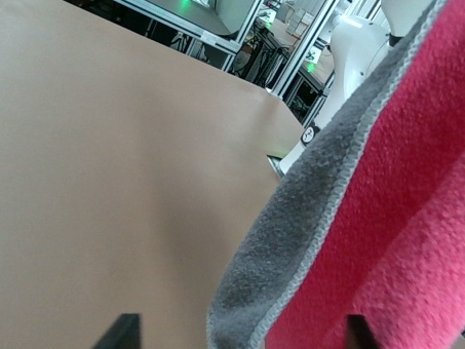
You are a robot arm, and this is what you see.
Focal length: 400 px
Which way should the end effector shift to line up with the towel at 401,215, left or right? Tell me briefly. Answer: Horizontally, the towel at 401,215 is offset from the gripper to the right.
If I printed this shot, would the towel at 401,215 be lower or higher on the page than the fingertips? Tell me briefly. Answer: In the shot, the towel at 401,215 appears higher than the fingertips.
